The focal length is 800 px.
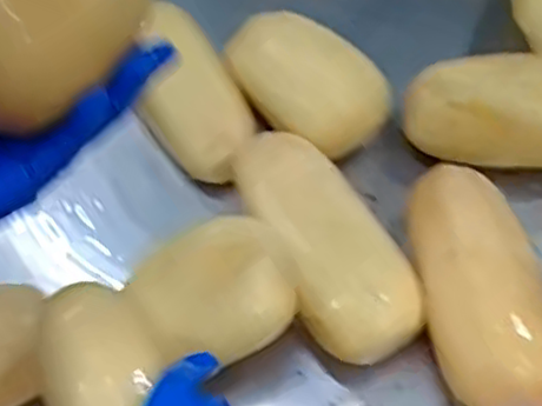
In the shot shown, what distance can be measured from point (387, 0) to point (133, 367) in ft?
1.48

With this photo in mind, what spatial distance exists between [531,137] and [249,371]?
24.5cm

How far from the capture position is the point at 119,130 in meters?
0.57

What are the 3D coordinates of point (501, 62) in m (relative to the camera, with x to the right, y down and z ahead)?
(0.158, -0.096, 0.550)

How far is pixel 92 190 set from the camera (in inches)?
22.81

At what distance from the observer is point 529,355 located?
46.3cm

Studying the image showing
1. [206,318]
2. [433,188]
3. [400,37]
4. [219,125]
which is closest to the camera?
[206,318]

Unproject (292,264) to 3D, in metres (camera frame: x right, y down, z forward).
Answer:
(0.013, 0.037, 0.484)

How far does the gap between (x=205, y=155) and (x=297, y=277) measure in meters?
0.14

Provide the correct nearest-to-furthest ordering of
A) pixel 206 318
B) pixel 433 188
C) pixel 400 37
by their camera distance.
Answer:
pixel 206 318 → pixel 433 188 → pixel 400 37

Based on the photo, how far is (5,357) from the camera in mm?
482

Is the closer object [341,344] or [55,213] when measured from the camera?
[341,344]

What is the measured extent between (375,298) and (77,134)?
0.21 meters

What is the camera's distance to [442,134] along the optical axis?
0.57 metres

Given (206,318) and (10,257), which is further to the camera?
(10,257)

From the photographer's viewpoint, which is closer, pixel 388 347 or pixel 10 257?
pixel 388 347

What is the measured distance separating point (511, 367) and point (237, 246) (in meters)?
0.17

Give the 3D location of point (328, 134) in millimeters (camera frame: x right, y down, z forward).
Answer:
(40, -48, 563)

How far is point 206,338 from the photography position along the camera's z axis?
0.47m

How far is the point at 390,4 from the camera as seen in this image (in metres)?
0.74

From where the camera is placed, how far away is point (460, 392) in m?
0.48

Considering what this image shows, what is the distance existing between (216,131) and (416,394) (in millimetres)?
226

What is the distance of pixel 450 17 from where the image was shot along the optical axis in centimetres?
74.3
